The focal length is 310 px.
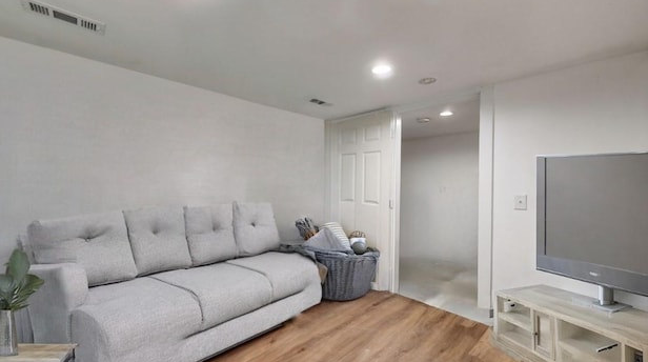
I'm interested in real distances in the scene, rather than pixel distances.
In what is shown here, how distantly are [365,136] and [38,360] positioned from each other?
3226 millimetres

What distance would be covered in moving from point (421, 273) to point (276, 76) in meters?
3.18

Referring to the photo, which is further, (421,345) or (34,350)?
(421,345)

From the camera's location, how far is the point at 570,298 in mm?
2049

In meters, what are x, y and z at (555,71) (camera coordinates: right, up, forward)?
(1.71, 0.81, 2.33)

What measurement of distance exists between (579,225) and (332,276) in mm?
1978

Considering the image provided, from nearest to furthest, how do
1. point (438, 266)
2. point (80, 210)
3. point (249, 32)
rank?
1. point (249, 32)
2. point (80, 210)
3. point (438, 266)

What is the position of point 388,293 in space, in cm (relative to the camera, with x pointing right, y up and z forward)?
(70, -122, 340)

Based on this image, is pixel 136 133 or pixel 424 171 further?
pixel 424 171

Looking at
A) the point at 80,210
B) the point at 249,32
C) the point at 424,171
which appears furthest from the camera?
the point at 424,171

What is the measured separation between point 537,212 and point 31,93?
3543 mm

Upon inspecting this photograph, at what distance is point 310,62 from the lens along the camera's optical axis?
7.38 ft

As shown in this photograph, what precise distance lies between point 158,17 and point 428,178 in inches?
182

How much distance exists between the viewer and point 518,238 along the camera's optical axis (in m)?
2.49

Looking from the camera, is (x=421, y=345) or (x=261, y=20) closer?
(x=261, y=20)

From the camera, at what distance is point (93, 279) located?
75.0 inches

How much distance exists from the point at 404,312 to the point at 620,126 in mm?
2131

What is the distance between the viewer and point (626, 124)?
2058 mm

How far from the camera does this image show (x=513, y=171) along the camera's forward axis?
253 centimetres

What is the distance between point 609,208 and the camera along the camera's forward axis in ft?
6.16

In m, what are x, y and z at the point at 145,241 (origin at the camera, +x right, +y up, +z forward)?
(-1.29, -0.44, 2.24)

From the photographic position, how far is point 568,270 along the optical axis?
6.65ft

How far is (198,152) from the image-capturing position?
9.52 feet
